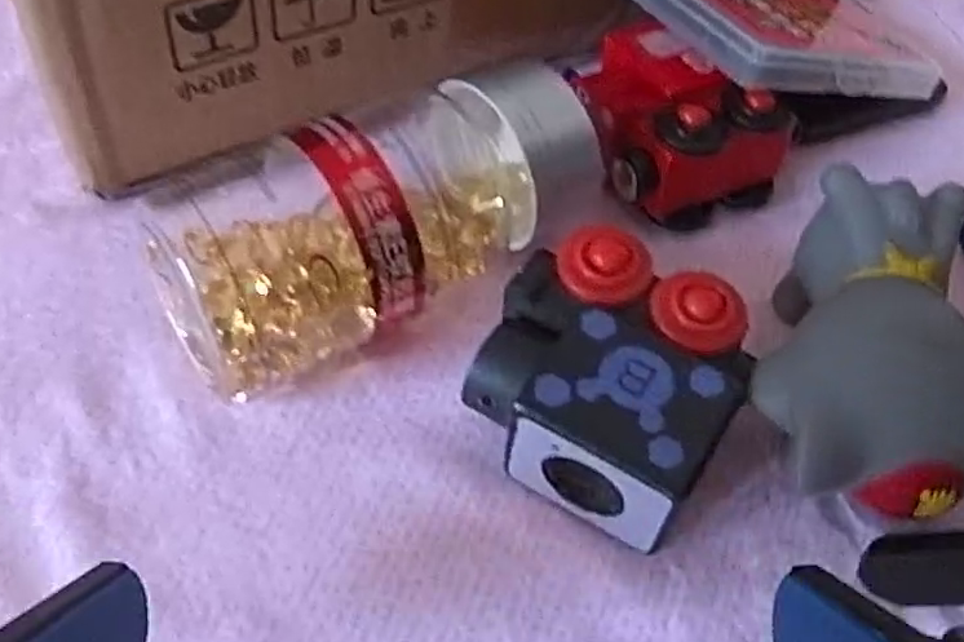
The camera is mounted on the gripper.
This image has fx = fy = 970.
Scrolling through this picture from its upper end, which of the red toy train or the grey elephant toy at pixel column 898, row 406 do you come across first?
Answer:
the red toy train
If a spotlight sweeping sideways lit the black cube toy at pixel column 611, row 371 first and then the grey elephant toy at pixel column 898, row 406, which way was it moving, left or right?
Answer:
right
A person stands opposite the camera, facing it. Is 'reach left from the red toy train' the right advice for getting the grey elephant toy at pixel column 898, row 406?
Answer:
yes
Suppose the photo is turned upside down. Does the red toy train end up nearer the bottom than the black cube toy at pixel column 611, row 371?
Answer:
yes
